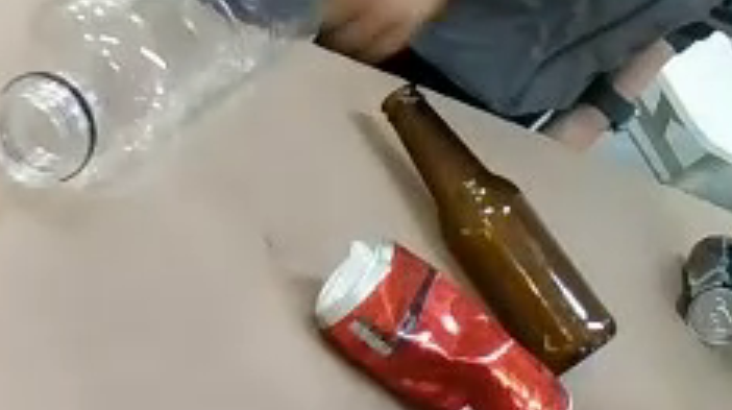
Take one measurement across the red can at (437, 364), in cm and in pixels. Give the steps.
Physical size ≈ 5.6 cm
Endpoints: (411, 401), (480, 304)
Size in the image = √((480 - 411)² + (401 - 304)²) = 119 px
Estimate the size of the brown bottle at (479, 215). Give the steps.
Physical size ≈ 19.5 cm
Endpoints: (391, 95), (584, 357)
Size in the image = √((584 - 391)² + (357 - 95)²) = 325 px
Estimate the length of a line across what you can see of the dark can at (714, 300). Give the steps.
Physical size ≈ 9.3 cm
Endpoints: (714, 236), (714, 342)
Size in the image = 342 - 236 = 106 px
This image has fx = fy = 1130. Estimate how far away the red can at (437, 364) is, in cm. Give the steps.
Depth = focal length · physical size / size in the image = 1130 · 5.6 / 119 = 53.2 cm
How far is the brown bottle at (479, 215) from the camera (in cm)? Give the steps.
Depth = focal length · physical size / size in the image = 1130 · 19.5 / 325 = 67.8 cm
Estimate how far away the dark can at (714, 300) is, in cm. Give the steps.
Depth = focal length · physical size / size in the image = 1130 · 9.3 / 106 = 99.1 cm
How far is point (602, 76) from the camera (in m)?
0.93
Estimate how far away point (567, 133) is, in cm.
96.2
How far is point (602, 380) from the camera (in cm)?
71.7
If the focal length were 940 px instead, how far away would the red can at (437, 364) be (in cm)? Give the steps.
Depth = focal length · physical size / size in the image = 940 · 5.6 / 119 = 44.2 cm
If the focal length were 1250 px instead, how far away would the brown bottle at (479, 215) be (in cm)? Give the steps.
Depth = focal length · physical size / size in the image = 1250 · 19.5 / 325 = 75.0 cm
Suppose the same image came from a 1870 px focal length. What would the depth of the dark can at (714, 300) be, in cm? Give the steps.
Depth = focal length · physical size / size in the image = 1870 · 9.3 / 106 = 164.1 cm
